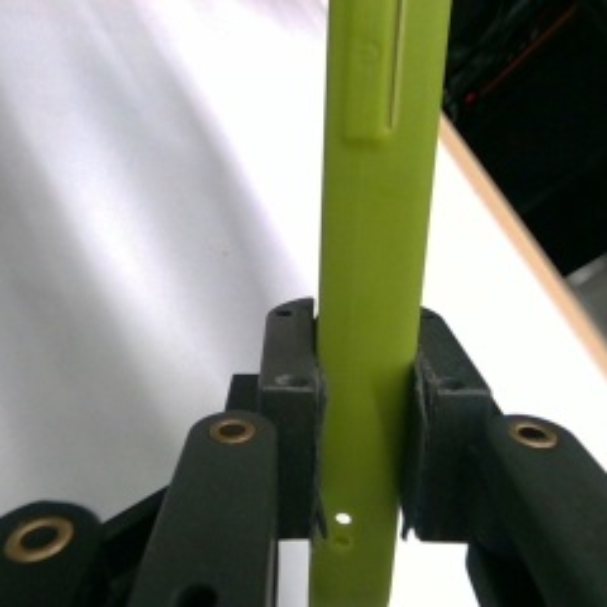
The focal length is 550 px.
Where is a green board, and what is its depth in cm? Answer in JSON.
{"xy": [388, 31], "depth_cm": 6.9}
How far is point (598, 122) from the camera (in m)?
1.276
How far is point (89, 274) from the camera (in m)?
0.170
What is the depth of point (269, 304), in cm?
21.0
